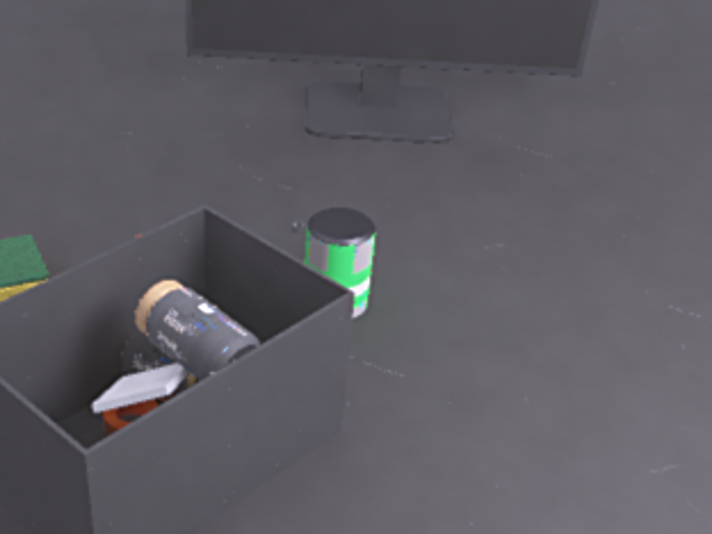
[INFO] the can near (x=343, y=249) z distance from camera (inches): 44
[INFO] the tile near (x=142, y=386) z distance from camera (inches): 35
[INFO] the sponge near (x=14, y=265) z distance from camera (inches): 46
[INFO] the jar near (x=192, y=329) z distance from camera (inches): 35
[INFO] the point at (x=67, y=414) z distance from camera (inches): 39
